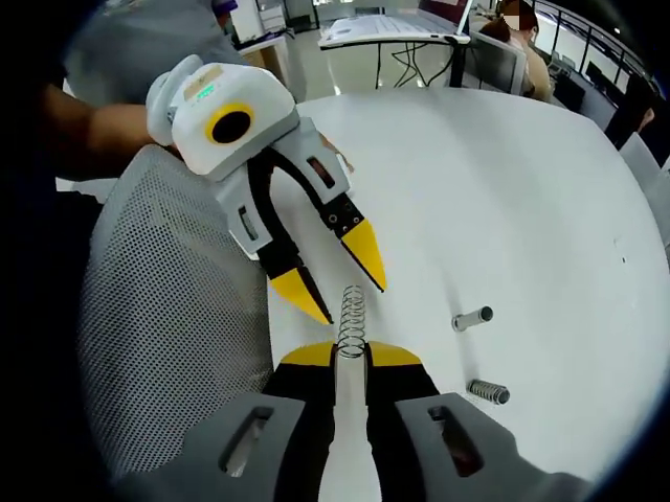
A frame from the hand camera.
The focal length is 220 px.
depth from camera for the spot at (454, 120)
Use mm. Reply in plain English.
Judging by eye, the spot at (454, 120) is 313 mm from the camera.
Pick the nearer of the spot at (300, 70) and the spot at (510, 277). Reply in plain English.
Between the spot at (300, 70) and the spot at (510, 277), the lens is nearest to the spot at (510, 277).
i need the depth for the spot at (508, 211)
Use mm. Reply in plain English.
The camera sees the spot at (508, 211) at a depth of 224 mm.
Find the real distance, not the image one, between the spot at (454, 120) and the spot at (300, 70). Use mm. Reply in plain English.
As the crow flies, the spot at (454, 120) to the spot at (300, 70) is 2477 mm.
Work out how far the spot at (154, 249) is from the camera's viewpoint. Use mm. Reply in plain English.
The camera sees the spot at (154, 249) at a depth of 137 mm.
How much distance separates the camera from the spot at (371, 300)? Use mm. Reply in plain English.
Along the camera's viewing axis, the spot at (371, 300) is 205 mm out.
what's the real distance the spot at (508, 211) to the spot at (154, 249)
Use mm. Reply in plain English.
The estimated distance from the spot at (154, 249) to the spot at (508, 211) is 383 mm.
